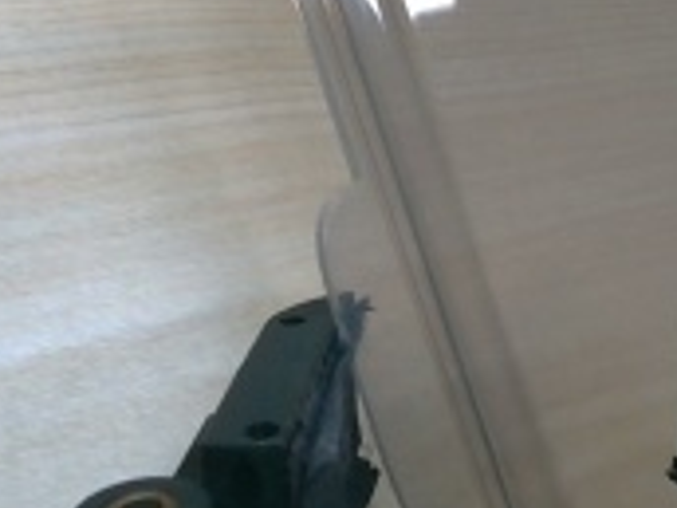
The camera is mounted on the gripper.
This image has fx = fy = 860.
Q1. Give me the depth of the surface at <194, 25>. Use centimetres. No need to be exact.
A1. 14cm.

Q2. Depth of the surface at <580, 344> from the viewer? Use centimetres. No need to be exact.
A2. 12cm.

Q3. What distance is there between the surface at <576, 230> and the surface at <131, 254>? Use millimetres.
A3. 70mm.

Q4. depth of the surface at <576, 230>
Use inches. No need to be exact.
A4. 5in.

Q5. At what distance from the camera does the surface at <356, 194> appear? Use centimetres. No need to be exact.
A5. 12cm.

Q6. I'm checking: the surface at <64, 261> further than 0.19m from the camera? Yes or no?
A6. No.

